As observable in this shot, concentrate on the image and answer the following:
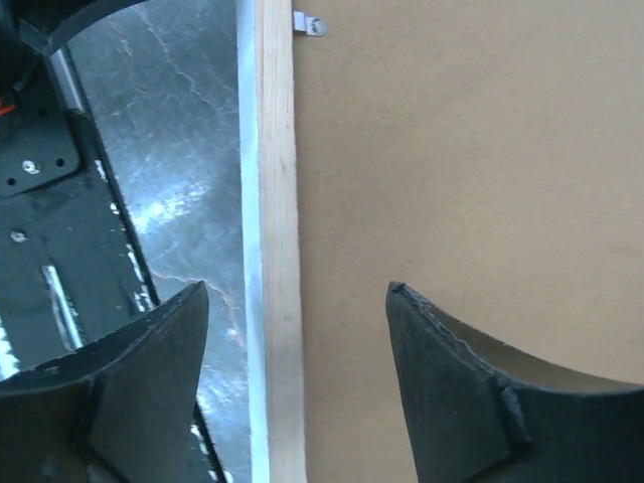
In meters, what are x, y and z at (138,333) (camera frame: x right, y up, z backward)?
(-0.041, -0.021, -0.096)

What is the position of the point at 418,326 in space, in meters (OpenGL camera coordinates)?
(0.024, -0.022, -0.112)

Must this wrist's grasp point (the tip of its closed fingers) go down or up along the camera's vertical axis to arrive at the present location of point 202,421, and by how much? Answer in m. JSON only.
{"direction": "down", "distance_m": 0.118}

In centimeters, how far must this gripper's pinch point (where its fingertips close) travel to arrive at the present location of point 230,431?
22.1

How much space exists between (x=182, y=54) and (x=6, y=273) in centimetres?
21.4

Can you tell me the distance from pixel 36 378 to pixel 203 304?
6.9 cm

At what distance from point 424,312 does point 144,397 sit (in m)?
0.069

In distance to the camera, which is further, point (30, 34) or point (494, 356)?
point (30, 34)

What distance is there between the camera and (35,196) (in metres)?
0.319

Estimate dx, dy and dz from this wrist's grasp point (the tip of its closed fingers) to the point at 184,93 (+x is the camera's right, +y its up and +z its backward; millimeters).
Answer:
(-96, 130, -177)

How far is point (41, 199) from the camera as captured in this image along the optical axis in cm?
32.0

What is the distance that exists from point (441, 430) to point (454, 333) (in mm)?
21

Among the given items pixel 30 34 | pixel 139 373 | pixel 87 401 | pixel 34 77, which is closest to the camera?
pixel 87 401

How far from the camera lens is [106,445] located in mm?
69

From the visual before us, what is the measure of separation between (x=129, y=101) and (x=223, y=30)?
0.090m

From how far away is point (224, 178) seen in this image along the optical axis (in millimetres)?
325

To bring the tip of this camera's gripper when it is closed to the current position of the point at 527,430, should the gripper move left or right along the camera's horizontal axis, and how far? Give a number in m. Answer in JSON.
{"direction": "right", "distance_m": 0.036}

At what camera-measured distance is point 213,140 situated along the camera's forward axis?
1.069 ft

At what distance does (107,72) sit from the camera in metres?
0.326

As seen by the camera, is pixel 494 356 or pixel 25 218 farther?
pixel 25 218

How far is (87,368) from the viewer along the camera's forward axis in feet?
0.242

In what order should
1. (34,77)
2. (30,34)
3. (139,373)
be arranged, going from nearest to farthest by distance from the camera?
(139,373) → (30,34) → (34,77)

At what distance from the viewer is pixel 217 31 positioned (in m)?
0.328

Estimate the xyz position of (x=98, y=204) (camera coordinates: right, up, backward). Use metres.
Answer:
(-0.171, 0.028, -0.323)

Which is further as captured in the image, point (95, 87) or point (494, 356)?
point (95, 87)

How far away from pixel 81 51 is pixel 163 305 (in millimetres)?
303

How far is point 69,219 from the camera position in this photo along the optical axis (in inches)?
12.64
